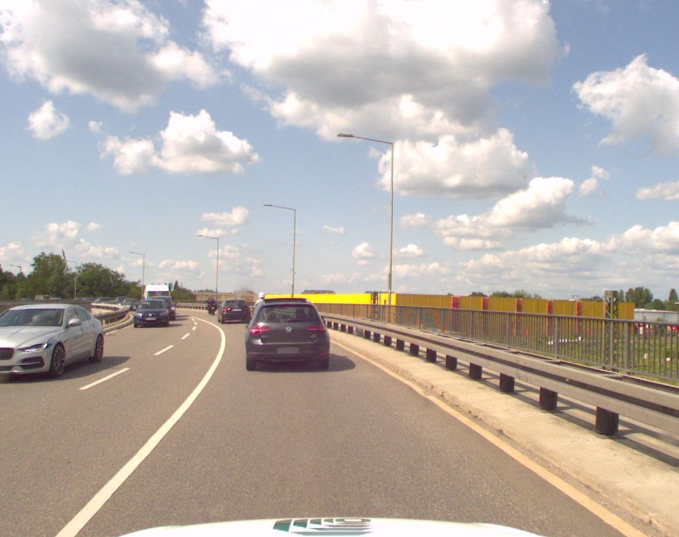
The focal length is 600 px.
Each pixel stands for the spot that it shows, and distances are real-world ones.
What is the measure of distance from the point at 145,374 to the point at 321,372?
3.45 m

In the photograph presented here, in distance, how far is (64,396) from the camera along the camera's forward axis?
900 cm

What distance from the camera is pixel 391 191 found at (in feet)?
91.9

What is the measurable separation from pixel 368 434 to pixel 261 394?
9.66 ft

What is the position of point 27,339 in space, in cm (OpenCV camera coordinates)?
(-580, 128, 1078)

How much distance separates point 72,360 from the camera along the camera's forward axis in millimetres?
12331

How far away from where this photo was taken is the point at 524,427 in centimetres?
641

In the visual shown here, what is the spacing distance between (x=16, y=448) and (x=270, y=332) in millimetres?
5746

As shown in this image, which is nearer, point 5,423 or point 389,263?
point 5,423

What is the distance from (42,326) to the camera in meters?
11.8

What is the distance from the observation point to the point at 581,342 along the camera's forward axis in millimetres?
11924

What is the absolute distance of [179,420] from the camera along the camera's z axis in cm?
704

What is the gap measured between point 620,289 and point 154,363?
19.4 meters

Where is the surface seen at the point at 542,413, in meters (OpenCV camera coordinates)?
(2.37, 1.68, 7.06)

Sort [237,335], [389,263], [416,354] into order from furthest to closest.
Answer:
[389,263]
[237,335]
[416,354]

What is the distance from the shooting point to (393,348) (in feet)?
50.3

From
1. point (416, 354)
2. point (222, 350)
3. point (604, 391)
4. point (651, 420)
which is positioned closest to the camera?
point (651, 420)

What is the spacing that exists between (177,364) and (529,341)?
8.17 meters

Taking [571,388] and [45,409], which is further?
[45,409]

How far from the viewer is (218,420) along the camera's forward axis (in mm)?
7237

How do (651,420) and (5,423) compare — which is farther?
(5,423)

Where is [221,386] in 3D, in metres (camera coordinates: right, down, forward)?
(-2.00, 1.96, 9.94)

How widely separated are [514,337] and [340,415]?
8.67m
